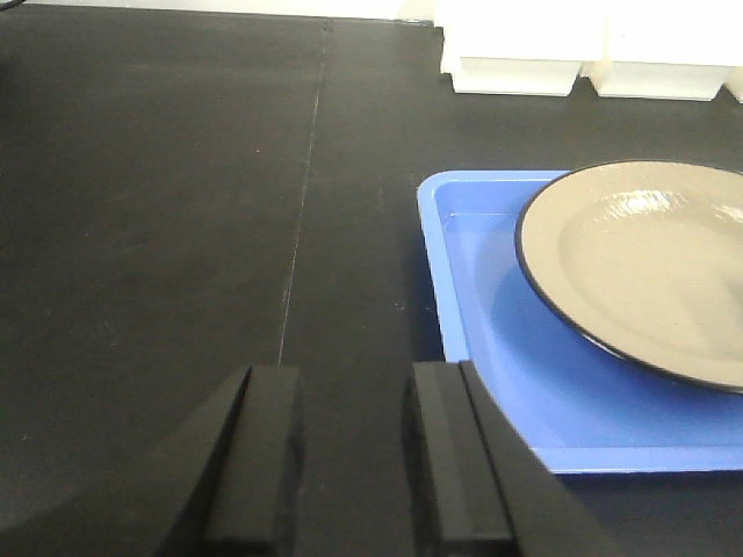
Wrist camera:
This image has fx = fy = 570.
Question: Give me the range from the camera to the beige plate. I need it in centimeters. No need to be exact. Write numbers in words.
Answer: Forty-two centimetres.

